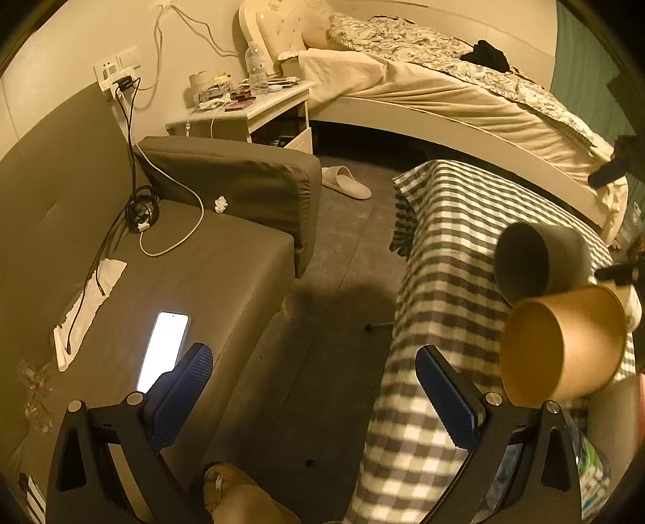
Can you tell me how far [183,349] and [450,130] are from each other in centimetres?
116.7

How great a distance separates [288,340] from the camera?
2.279 feet

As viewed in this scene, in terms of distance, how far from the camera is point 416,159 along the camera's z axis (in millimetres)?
1226

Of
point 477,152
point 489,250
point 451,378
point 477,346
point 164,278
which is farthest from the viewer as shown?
point 477,152

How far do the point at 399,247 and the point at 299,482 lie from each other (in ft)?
2.02

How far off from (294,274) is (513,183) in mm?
521

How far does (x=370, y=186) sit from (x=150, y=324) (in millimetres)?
1031

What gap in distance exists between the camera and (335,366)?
25.55 inches

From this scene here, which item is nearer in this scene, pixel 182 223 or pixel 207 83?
pixel 182 223

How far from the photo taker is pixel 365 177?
1123 millimetres

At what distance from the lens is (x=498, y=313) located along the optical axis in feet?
0.53

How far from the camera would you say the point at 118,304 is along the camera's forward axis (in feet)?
1.37

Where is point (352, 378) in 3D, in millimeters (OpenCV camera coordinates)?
(105, 279, 628)

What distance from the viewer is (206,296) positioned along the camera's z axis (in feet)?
1.40

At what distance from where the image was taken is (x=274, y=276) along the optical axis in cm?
49.6

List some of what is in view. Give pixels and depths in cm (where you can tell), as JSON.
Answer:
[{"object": "bed", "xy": [444, 100], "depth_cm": 72.4}, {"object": "nightstand", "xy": [250, 117], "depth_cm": 58.1}, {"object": "lit phone", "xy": [163, 348], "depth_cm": 35.8}, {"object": "grey cup", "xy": [540, 258]}, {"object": "slipper", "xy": [345, 183], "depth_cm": 104.3}, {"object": "grey sofa", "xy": [182, 258], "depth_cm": 48.0}]

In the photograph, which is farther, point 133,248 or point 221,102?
point 221,102

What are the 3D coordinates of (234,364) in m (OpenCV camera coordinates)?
(-0.146, 0.164, 0.419)
